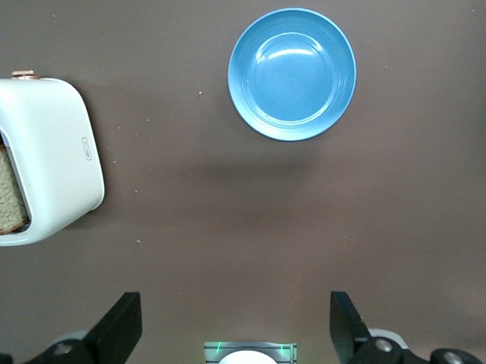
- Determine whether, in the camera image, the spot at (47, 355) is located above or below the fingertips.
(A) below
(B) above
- (A) below
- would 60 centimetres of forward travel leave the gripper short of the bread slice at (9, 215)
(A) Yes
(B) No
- (B) No
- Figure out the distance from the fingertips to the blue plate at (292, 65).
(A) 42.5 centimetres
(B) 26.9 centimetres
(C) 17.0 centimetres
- (A) 42.5 centimetres
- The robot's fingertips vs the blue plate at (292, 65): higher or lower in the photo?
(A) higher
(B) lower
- (B) lower
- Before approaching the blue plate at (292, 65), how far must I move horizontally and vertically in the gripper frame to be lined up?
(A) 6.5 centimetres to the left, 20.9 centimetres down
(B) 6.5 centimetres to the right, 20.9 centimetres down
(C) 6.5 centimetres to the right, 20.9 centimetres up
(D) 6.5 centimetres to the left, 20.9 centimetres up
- (C) 6.5 centimetres to the right, 20.9 centimetres up
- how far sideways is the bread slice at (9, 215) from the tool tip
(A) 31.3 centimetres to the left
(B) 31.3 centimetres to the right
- (A) 31.3 centimetres to the left
